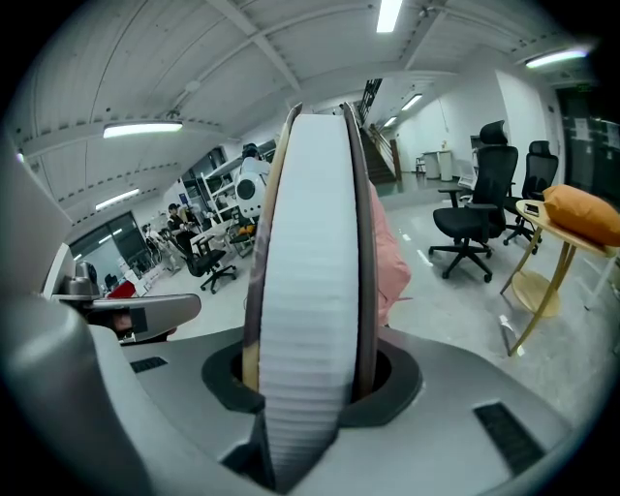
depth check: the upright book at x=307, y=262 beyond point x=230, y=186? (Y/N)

N

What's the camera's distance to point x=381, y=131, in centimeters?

I'd say 423.8 centimeters.

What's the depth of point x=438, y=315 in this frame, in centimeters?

Estimated at 75.4 centimeters.

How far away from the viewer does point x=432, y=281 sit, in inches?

39.5 inches or so.

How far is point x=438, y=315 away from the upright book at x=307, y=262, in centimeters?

Around 119.6 centimeters, point to point.

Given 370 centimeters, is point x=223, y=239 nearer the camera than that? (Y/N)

Y

